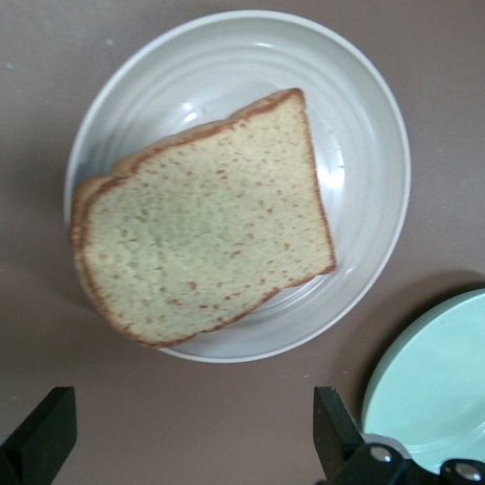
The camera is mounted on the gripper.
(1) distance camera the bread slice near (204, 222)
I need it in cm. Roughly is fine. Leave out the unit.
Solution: 22
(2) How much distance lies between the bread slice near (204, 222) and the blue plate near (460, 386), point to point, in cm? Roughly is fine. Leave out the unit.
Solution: 31
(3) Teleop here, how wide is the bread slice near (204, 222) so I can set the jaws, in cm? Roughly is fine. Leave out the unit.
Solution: 14
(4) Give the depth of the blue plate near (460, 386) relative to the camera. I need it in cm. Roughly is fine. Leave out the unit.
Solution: 37
